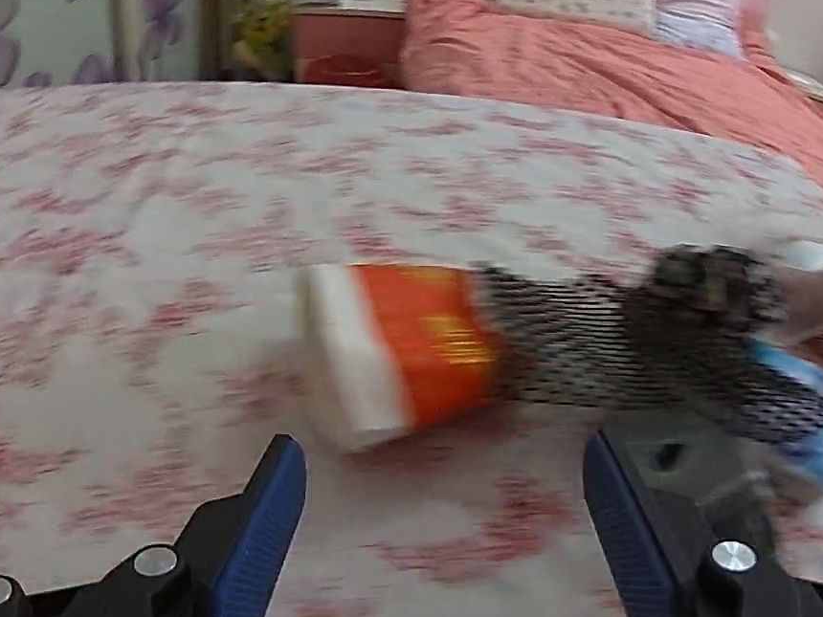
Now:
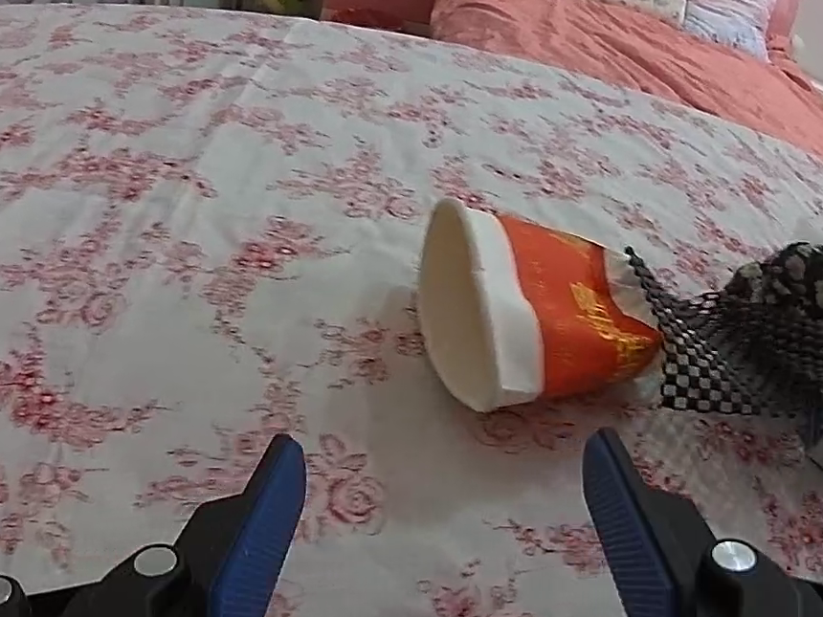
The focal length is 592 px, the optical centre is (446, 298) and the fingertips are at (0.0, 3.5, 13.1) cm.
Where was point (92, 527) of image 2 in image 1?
[27, 551]
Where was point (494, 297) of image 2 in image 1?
[345, 346]
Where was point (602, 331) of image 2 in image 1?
[462, 356]
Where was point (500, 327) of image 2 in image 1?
[352, 374]
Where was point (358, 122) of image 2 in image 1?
[276, 180]
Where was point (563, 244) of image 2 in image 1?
[420, 280]
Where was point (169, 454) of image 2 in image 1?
[86, 489]
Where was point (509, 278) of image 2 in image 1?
[362, 326]
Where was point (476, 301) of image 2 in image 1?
[324, 355]
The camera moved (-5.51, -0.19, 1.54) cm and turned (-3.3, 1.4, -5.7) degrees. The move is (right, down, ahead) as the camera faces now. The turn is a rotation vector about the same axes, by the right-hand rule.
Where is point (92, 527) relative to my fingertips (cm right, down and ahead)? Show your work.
Same point in image 1: (27, 551)
Lens distortion: too large to triangulate
Depth by eye ~ 13.4 cm
Right of the camera ~ -9.9 cm
Down from the camera ~ 6.4 cm
Offset = (right, down, depth) - fingertips = (-9.9, 6.4, 13.4) - (0.0, 3.5, 13.1) = (-9.9, 2.9, 0.3) cm
Between the fingers? no
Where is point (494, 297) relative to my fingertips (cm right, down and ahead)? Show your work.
Same point in image 1: (345, 346)
Lens distortion: small
With the camera's turn undone = (345, 346) rotated by (3.3, -1.4, 5.7) degrees = (328, 301)
Disparity in x = 328 - 494 = -166 px
Pixels from centre = 328 - 446 = -118 px
Depth = (focal length * move right - pixels from centre * move ahead) / disparity = (592 * (-5.51) - (-118) * 1.54) / (-166) = (-3261.92 - (-181.72)) / (-166) = -3080.2 / (-166) = 18.6 cm
Right of the camera = (x - centre x) * depth / focal length = (494 - 446) * 18.6 / 592 = 1.5 cm
Down from the camera = (y - centre y) * depth / focal length = (297 - 298) * 18.6 / 592 = 0.0 cm
Offset = (right, down, depth) - fingertips = (1.5, 0.0, 18.6) - (0.0, 3.5, 13.1) = (1.5, -3.5, 5.5) cm
Between the fingers? no
